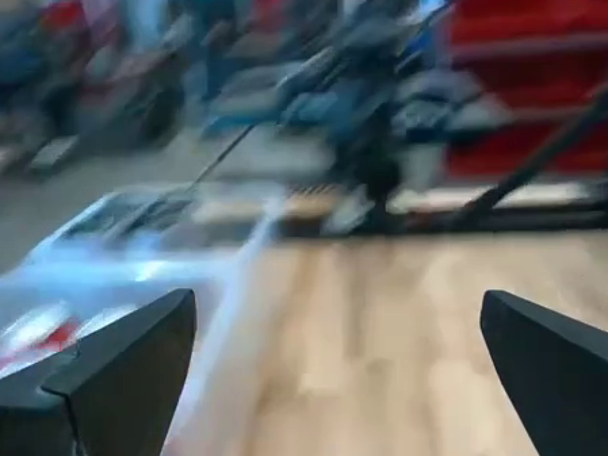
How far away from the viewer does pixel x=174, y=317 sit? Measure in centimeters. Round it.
9 cm or so.
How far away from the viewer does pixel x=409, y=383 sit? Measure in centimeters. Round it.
44 cm or so.
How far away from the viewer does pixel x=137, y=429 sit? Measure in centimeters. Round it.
8 cm or so.
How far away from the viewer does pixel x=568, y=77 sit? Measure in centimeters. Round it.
219 cm or so.
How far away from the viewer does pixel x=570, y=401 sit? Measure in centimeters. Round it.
8 cm or so.
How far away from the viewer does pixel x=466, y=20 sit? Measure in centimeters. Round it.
213 cm or so.
